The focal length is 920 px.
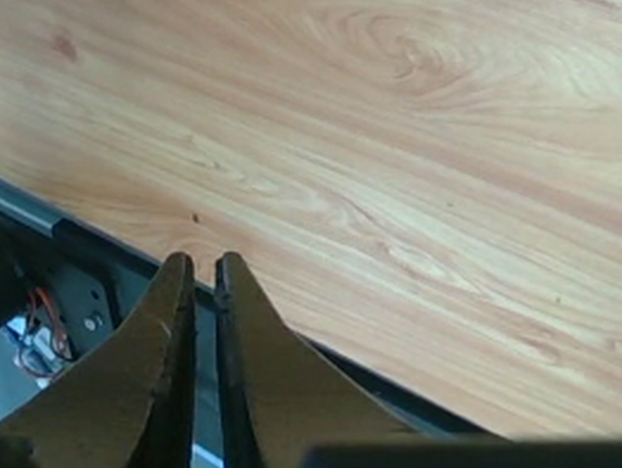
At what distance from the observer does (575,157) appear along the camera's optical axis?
11.97 inches

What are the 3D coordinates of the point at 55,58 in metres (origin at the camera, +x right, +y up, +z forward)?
(-0.129, 0.089, 0.451)

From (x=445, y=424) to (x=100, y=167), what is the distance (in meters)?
0.21

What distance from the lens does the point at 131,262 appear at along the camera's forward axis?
19.95 inches

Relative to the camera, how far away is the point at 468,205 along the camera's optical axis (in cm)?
34.2

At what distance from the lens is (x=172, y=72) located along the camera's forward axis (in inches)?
15.80

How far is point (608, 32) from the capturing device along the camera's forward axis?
0.896 feet

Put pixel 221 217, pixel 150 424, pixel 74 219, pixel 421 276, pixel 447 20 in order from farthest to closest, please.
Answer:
pixel 74 219 > pixel 221 217 > pixel 421 276 > pixel 447 20 > pixel 150 424

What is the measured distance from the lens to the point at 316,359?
0.10 metres

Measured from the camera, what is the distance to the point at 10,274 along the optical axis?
56.4cm

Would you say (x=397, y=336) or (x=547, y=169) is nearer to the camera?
(x=547, y=169)

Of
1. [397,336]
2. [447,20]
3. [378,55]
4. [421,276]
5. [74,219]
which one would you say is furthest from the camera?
[74,219]

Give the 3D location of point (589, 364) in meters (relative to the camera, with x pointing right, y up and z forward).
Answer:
(0.100, -0.046, 0.350)

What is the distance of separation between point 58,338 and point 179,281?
0.49m

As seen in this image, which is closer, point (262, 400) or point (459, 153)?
point (262, 400)

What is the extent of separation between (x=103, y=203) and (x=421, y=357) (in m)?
0.20

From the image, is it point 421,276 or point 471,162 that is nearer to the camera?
point 471,162

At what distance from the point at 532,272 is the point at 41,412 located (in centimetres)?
27.8

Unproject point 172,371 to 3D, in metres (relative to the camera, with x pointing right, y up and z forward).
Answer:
(-0.015, -0.014, 0.097)

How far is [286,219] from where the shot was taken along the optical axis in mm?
410

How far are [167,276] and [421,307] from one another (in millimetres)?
266

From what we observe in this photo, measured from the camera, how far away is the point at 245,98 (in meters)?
0.38

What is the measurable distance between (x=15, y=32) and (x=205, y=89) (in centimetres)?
13.3
